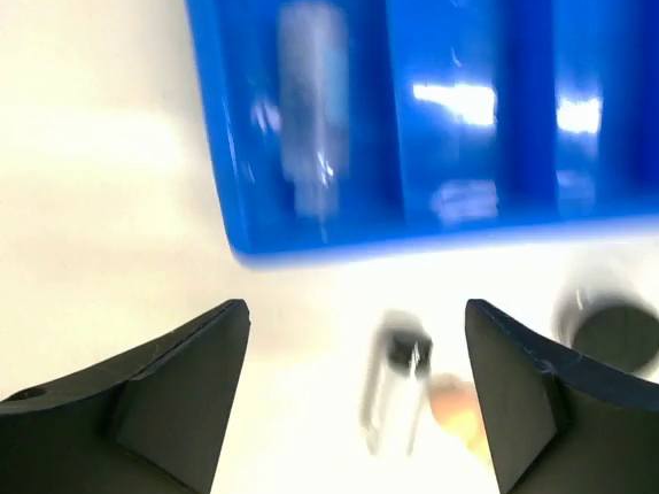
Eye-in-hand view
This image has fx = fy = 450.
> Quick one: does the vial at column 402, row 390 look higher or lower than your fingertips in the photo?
The vial at column 402, row 390 is lower in the photo.
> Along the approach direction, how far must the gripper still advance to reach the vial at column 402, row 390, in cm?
The vial at column 402, row 390: 4.1cm.
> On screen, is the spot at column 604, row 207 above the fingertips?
Yes.
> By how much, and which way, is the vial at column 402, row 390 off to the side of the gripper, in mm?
Roughly 27mm right.
